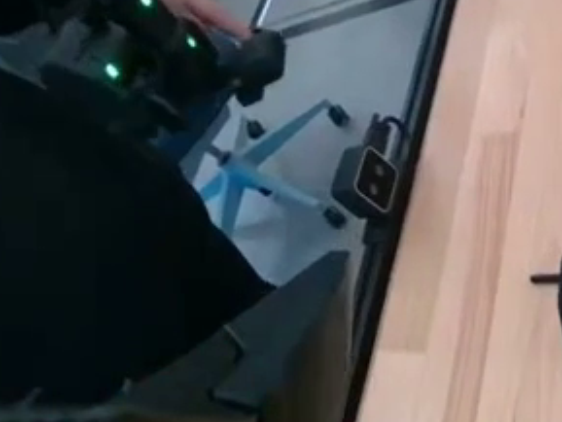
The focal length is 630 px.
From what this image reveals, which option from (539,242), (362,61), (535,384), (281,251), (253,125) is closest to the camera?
(535,384)

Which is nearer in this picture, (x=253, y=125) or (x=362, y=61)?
(x=362, y=61)

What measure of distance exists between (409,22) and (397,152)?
165.1 cm

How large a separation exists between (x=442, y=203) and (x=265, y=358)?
0.44 meters

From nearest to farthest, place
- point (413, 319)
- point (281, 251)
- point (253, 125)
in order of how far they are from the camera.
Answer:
point (413, 319)
point (281, 251)
point (253, 125)

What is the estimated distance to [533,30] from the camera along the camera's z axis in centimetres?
50.8

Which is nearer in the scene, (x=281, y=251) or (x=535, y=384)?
(x=535, y=384)

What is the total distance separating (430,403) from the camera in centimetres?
41.7

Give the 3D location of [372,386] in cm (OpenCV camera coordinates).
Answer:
(6.7, 12.5, 45.7)

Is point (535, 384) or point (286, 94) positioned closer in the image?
point (535, 384)

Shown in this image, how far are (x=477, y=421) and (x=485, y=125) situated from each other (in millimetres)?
235

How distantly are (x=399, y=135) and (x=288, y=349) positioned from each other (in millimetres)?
495

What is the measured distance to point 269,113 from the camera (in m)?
2.36

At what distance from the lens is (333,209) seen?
180.8 centimetres

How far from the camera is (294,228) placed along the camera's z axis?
6.387ft

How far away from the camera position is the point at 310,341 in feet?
0.25

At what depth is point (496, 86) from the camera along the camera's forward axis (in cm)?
50.9

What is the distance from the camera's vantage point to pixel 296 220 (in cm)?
195.5

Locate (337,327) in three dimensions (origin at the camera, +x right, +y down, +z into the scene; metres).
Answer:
(0.008, 0.016, 0.090)

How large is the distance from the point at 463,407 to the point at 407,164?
0.21 metres

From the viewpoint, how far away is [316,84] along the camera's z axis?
2245 mm

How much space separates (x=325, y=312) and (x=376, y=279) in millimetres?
420

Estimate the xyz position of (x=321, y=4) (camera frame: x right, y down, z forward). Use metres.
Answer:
(0.166, -0.826, 2.501)
